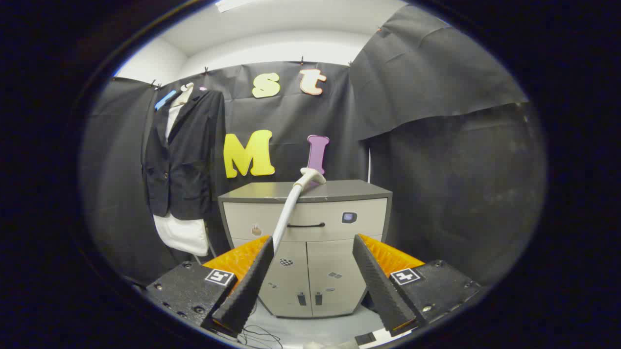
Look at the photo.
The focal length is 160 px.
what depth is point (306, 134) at about 98.0 centimetres
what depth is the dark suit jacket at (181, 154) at about 46.1 centimetres
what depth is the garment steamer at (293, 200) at about 42.1 centimetres
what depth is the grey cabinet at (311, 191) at about 51.6 centimetres
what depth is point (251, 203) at about 43.1 centimetres
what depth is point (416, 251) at about 49.3 centimetres
